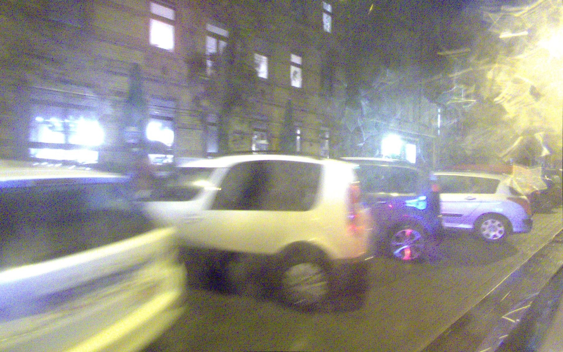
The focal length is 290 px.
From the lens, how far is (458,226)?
21.7 feet

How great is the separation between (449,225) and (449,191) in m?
0.74

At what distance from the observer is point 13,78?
482 cm

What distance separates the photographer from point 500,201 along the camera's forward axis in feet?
20.6

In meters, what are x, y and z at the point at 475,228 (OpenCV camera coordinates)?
(4.54, 1.23, 6.68)

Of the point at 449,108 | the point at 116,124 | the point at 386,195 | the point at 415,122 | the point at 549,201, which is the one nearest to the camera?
the point at 386,195

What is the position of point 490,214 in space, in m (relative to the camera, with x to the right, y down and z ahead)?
(4.64, 0.89, 6.35)

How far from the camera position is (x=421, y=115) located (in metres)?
24.9

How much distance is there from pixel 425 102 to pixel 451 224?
21.6 metres

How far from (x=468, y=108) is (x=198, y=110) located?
106ft

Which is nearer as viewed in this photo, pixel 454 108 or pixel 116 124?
pixel 116 124

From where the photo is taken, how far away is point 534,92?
171 ft

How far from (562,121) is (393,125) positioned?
1553 inches

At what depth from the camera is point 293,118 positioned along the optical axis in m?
15.5

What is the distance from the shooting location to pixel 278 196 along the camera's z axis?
321 centimetres

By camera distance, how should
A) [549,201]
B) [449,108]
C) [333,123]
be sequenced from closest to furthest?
1. [549,201]
2. [333,123]
3. [449,108]

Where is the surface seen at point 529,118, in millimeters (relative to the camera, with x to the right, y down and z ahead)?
(44118, -9145, 51070)

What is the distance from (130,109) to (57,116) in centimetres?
281

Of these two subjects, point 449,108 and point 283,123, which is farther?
point 449,108

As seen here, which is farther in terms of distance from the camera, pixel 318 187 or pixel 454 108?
pixel 454 108

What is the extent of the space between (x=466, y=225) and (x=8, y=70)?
9321 millimetres

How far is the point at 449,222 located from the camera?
6.63 meters

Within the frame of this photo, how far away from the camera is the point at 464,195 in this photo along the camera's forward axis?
6.54 meters
